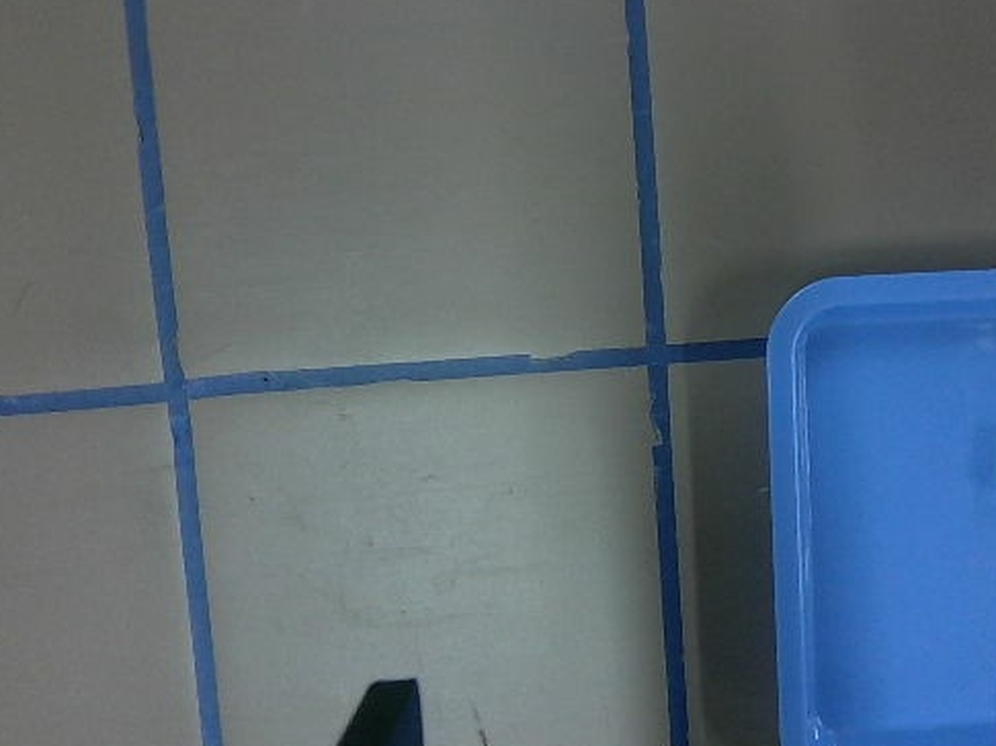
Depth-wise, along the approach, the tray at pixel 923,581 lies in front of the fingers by 32.9 cm.
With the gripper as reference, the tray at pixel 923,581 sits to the right.
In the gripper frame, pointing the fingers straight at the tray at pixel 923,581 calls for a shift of 13.8 cm to the right and 9.9 cm down.
